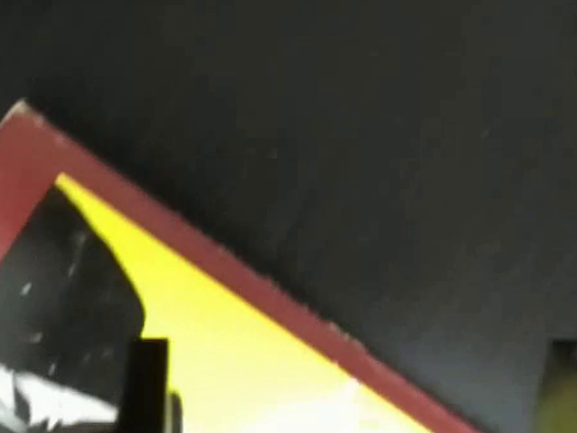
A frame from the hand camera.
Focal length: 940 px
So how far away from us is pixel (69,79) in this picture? Depth: 21.5 cm.
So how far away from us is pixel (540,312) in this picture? Depth: 23.5 cm.
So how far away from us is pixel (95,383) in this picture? Depth: 21.6 cm.
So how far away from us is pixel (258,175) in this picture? Depth: 22.2 cm.
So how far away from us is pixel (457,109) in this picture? Depth: 23.1 cm.
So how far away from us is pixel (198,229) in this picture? Depth: 22.0 cm.
